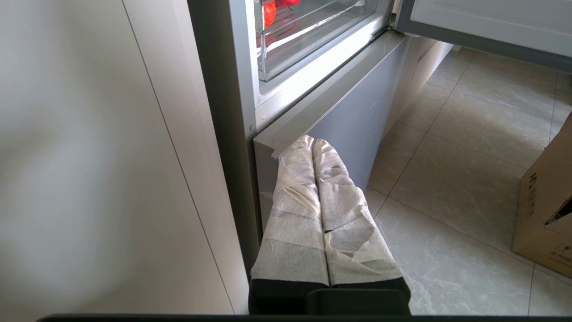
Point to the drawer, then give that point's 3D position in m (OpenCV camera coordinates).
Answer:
[312,40], at (0.057, -0.248, 0.594)

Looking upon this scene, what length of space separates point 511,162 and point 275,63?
1.654 m

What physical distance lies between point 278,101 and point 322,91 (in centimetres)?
11.7

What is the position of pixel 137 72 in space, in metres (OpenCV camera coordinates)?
(-0.147, -0.091, 0.293)

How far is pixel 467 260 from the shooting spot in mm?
1201

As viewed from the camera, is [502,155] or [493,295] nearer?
[493,295]

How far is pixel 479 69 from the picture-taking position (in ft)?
7.320

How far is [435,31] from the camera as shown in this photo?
0.709 meters

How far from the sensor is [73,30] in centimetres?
23.5

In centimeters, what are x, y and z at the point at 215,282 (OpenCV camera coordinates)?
(-15.5, 26.8, 65.7)

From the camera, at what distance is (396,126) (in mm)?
1765

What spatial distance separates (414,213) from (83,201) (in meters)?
1.346

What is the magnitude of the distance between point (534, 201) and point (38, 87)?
1595 mm

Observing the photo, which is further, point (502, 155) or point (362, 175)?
point (502, 155)

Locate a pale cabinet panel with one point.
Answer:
(89, 157)

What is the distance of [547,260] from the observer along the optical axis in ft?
3.699

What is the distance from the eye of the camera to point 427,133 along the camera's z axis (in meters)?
1.736

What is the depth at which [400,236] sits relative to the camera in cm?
126.8

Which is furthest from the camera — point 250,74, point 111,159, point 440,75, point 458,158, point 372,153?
point 440,75
